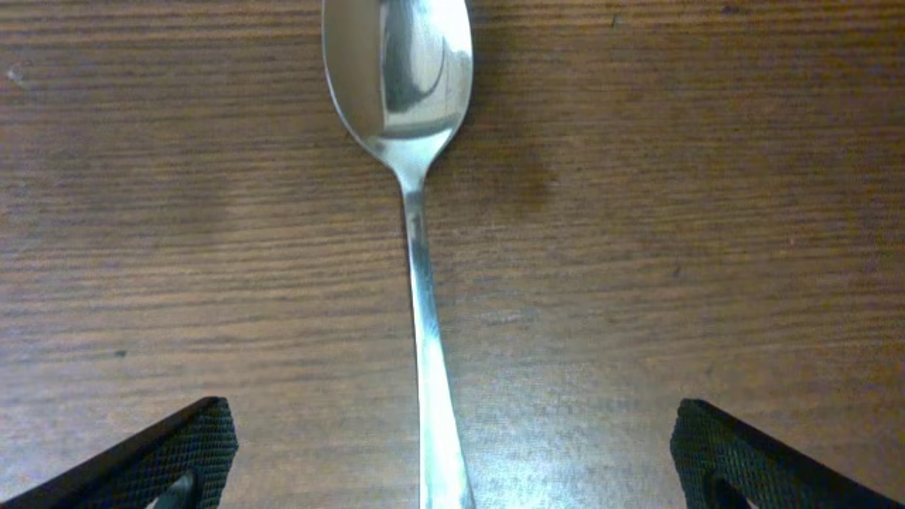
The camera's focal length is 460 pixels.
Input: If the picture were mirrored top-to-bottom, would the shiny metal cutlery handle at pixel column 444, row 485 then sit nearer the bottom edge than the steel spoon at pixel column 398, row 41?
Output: no
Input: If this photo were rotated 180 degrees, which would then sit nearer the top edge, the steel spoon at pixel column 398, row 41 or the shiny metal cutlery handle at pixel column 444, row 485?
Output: the shiny metal cutlery handle
